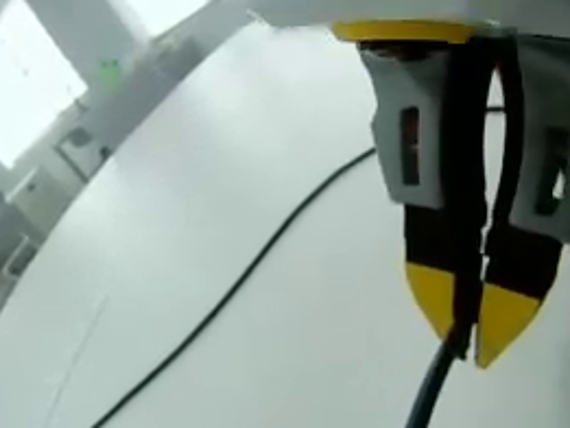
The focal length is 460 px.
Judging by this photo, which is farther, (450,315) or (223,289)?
(223,289)

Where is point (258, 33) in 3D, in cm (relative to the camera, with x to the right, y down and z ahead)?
(-11.6, -64.1, 156.2)

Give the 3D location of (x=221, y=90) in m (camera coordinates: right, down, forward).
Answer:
(-0.165, -0.310, 1.128)

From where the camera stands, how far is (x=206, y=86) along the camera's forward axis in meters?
1.284

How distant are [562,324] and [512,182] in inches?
5.87

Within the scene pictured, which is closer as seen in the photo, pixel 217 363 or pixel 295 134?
pixel 217 363

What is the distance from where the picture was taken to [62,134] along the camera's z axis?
3098 mm

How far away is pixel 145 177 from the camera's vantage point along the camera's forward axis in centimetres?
91.3

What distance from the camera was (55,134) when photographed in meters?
3.137

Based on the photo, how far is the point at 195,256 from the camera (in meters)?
0.529

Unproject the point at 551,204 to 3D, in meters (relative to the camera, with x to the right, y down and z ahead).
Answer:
(0.076, -0.006, 0.119)

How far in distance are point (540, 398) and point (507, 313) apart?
10.5 cm

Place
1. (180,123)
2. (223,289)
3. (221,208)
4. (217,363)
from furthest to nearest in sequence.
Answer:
(180,123) → (221,208) → (223,289) → (217,363)

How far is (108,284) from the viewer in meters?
0.630

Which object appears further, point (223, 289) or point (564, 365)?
point (223, 289)

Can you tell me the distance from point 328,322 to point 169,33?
2608 millimetres

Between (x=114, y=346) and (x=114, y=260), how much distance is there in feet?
0.695

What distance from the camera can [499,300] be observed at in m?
0.140

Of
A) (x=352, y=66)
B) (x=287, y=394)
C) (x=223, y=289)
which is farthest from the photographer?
(x=352, y=66)

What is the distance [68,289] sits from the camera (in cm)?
73.1

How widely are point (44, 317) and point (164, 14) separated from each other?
229.8 cm

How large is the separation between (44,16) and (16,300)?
2433mm

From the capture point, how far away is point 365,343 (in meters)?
0.298
